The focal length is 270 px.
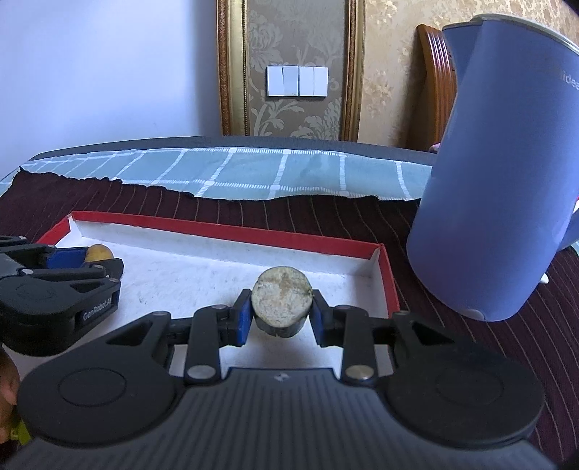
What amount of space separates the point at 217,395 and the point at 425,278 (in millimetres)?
212

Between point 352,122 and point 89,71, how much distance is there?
886 mm

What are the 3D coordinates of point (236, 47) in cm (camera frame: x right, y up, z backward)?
(-11.8, 47.9, -58.1)

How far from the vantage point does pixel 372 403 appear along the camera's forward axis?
46mm

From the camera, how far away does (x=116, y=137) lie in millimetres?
757

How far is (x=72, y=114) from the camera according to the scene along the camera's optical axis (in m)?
0.665

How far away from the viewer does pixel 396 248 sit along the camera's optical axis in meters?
0.249

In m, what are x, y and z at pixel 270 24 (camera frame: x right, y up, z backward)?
(-0.030, 0.554, -0.568)

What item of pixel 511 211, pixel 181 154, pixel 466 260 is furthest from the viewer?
pixel 181 154

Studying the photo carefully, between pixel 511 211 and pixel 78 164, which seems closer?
pixel 511 211

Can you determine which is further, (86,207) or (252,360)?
(86,207)

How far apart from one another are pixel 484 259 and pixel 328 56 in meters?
0.709

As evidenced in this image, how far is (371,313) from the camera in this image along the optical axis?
0.596ft

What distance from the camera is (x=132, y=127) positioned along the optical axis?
0.751 metres

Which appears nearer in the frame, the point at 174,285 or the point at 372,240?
the point at 174,285

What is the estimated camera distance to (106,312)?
12.3 cm

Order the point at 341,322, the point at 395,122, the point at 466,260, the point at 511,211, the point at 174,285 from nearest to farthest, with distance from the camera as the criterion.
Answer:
the point at 341,322 < the point at 511,211 < the point at 466,260 < the point at 174,285 < the point at 395,122

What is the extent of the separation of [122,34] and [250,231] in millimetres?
846

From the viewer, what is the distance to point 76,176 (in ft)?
1.316

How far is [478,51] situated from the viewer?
0.381 ft

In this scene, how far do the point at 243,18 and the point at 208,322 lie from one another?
744mm

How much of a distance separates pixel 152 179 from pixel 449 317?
416 millimetres

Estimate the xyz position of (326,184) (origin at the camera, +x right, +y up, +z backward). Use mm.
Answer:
(60, 61, -356)
